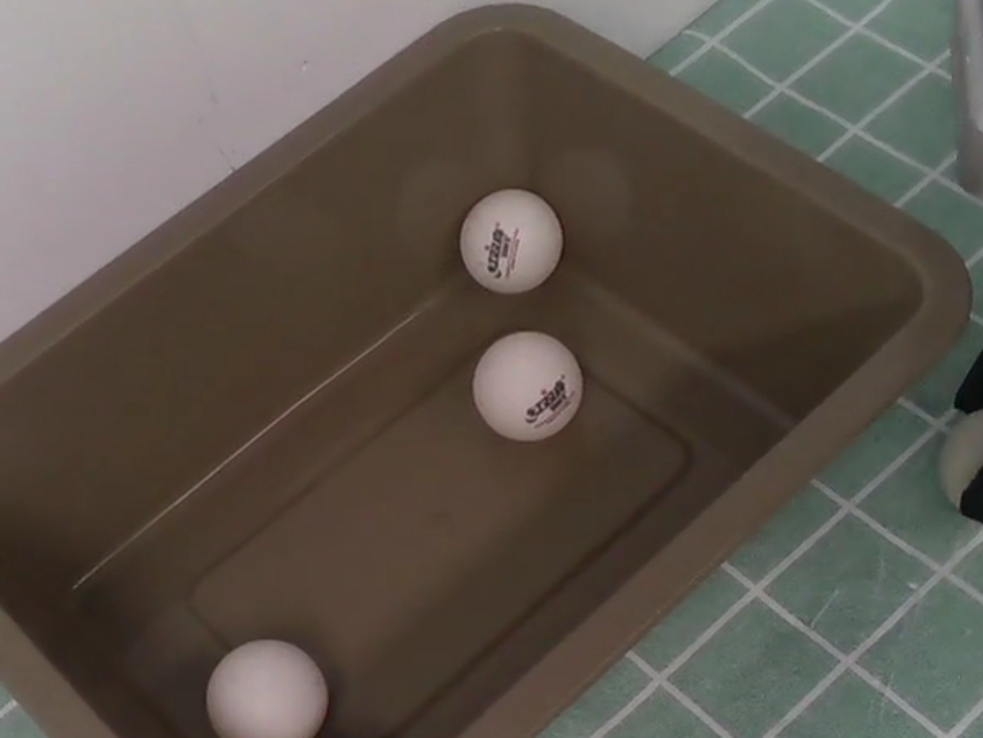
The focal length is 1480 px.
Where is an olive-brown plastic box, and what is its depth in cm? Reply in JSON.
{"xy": [211, 474], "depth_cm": 57.4}
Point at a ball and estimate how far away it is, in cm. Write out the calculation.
Pixel: (270, 679)
Edges: (207, 699), (326, 699)
Span in the image = 326 - 207 = 119 px
Actual span: about 3.9 cm
Depth = focal length * actual span / span in the image = 1480 * 3.9 / 119 = 48.5 cm
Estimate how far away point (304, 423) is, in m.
0.584
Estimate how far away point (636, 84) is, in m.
0.518
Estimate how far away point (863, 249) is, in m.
0.482
